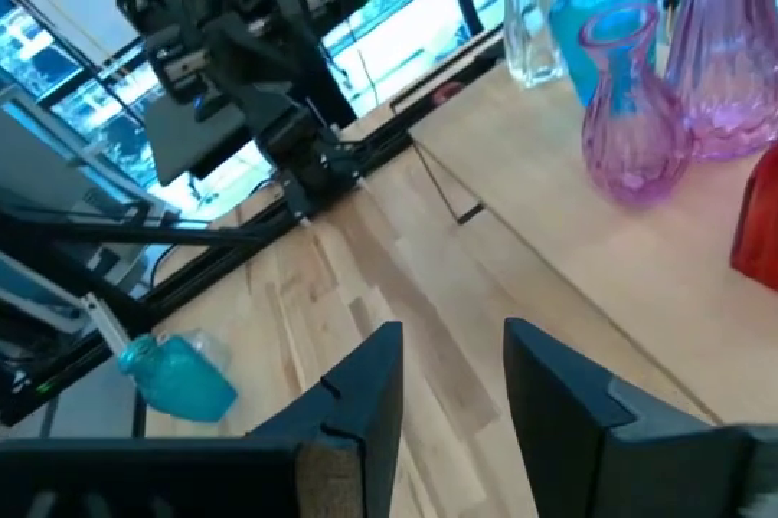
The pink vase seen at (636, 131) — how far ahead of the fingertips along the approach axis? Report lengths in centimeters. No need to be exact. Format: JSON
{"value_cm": 17}
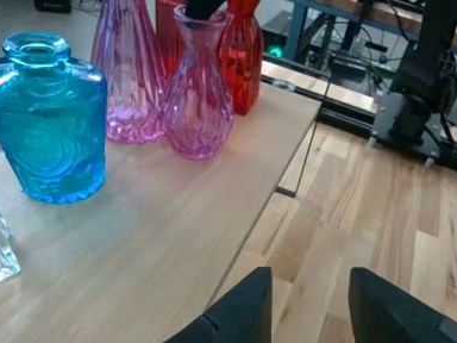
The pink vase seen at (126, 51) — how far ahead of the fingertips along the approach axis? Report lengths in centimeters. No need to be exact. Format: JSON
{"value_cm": 21}
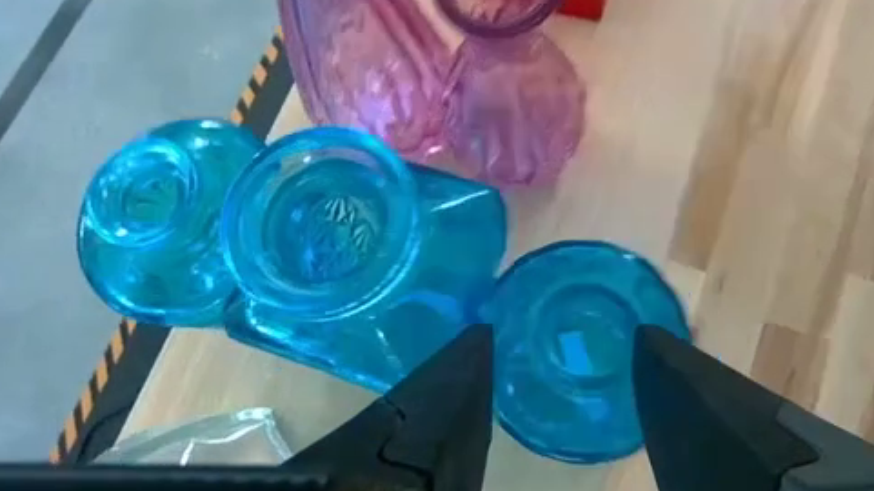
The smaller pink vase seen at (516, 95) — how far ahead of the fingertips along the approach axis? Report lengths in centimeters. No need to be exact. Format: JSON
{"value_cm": 12}
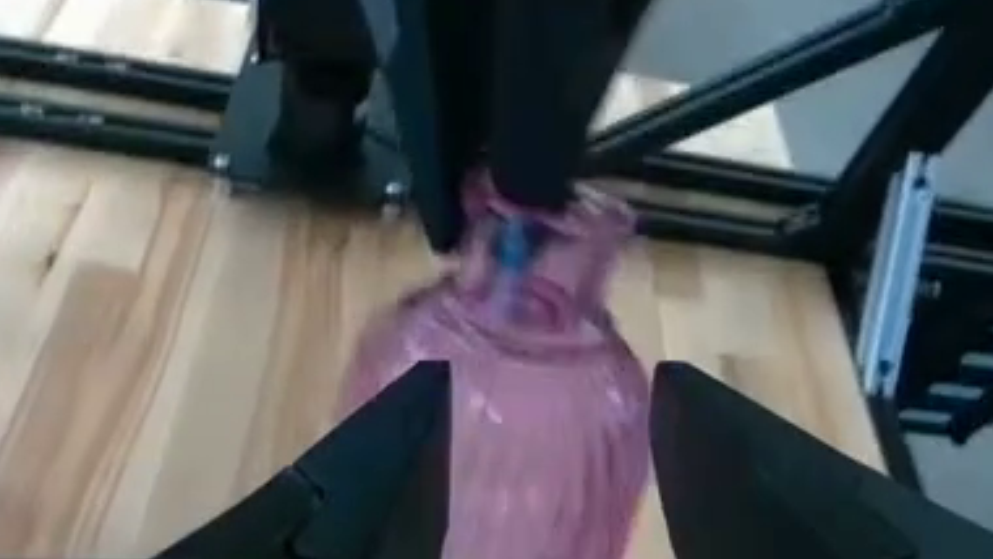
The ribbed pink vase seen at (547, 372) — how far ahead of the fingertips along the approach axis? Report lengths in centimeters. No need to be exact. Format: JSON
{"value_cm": 3}
